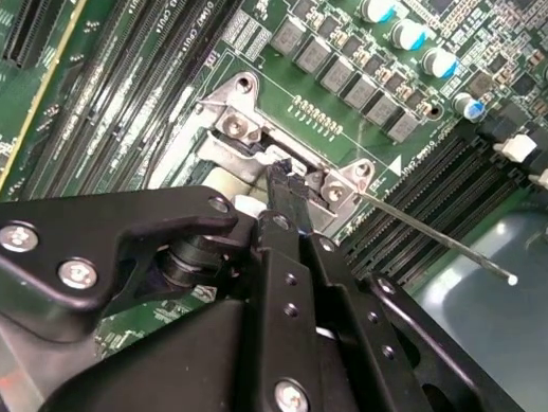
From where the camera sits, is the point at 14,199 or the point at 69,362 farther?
the point at 14,199

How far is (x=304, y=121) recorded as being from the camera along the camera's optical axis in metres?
0.154

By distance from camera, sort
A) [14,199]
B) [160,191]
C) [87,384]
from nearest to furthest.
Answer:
[87,384] < [160,191] < [14,199]

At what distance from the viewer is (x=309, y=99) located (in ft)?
0.495

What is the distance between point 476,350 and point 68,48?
183 millimetres

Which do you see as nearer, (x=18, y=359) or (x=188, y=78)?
(x=18, y=359)

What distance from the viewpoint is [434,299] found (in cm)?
19.0

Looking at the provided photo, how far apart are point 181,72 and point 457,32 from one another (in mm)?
93

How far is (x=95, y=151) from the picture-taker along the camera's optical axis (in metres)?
0.154

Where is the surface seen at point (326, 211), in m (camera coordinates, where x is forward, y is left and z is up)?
(0.164, -0.020, -0.002)

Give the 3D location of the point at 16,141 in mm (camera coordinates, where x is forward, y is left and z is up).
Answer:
(152, 97, 24)

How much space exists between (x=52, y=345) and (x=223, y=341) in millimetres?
29

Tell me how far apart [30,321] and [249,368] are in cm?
3.6

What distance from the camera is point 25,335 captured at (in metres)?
0.063

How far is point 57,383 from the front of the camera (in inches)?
2.31

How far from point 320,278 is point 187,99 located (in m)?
0.081

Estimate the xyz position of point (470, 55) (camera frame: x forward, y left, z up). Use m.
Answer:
(0.146, -0.066, 0.051)

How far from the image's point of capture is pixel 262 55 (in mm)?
143

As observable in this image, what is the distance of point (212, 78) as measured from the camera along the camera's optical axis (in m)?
0.145

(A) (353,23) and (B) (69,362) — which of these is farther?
(A) (353,23)

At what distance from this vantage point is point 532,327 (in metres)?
0.151

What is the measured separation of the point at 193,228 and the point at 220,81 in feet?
0.215

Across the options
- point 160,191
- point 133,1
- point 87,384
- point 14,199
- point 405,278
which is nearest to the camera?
point 87,384
